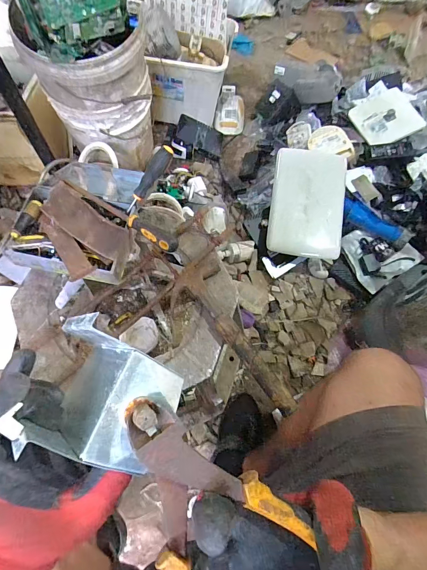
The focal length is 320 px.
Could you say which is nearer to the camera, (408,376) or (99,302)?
(408,376)

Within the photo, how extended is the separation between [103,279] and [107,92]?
532mm

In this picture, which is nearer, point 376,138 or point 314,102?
point 376,138

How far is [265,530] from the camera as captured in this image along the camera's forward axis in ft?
0.703

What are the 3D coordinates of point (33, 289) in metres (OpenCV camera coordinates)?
(-0.334, 0.009, 0.597)

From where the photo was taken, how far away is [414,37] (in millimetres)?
1366

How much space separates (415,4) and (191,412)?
211.8 centimetres

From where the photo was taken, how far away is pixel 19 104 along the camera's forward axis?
0.823 meters

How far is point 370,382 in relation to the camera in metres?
0.489

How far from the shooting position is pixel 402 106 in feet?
3.367

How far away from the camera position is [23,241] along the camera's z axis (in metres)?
0.595

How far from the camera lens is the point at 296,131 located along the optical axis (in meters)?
1.122

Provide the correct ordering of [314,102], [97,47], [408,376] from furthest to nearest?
[314,102]
[97,47]
[408,376]

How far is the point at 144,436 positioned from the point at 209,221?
87.1 centimetres

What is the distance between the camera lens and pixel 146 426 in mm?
196

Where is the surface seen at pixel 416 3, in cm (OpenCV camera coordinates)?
(98.7, -136.7, 156.6)

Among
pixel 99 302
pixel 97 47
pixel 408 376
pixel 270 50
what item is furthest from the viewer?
pixel 270 50

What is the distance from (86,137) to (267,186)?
1.958 ft

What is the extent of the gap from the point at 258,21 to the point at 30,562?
6.772ft

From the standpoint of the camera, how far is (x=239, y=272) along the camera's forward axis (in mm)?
1015

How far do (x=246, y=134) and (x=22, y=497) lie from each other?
1.308 meters

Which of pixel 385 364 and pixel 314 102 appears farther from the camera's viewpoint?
pixel 314 102

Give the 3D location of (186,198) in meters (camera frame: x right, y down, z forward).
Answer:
(-0.091, -0.288, 1.067)
